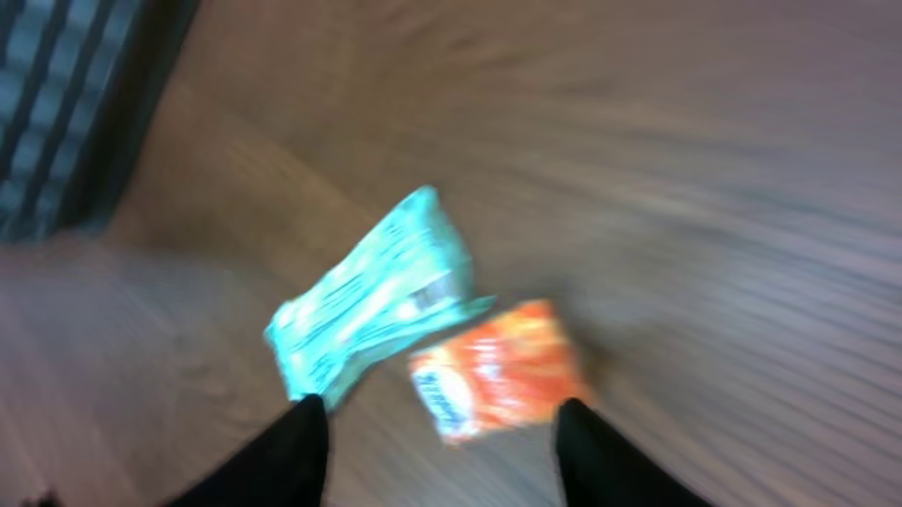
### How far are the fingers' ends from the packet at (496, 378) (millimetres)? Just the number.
119

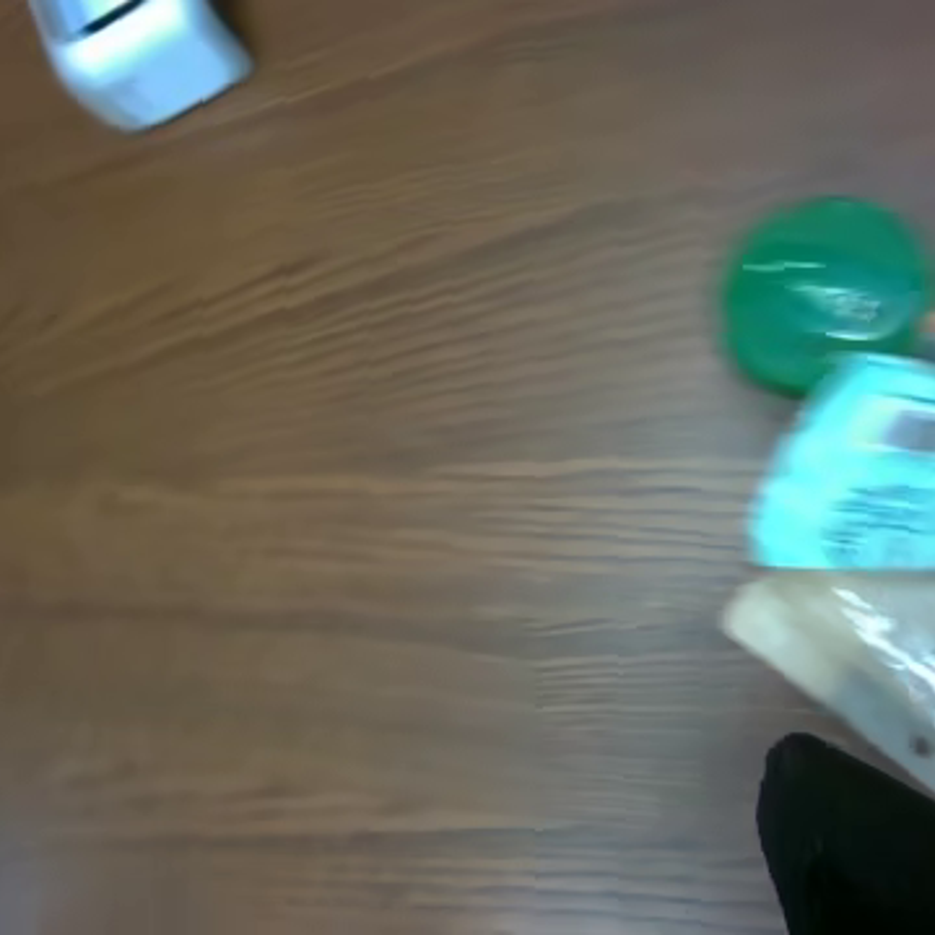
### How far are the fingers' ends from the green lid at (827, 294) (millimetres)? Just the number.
246

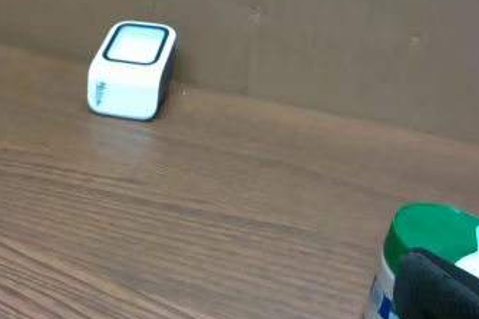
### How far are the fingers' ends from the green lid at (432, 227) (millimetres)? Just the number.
242

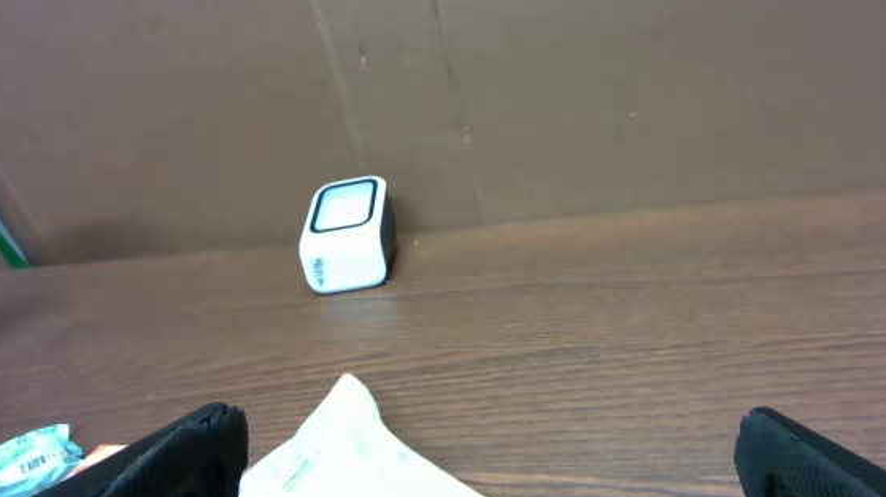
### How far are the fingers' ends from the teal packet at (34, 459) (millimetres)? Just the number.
436

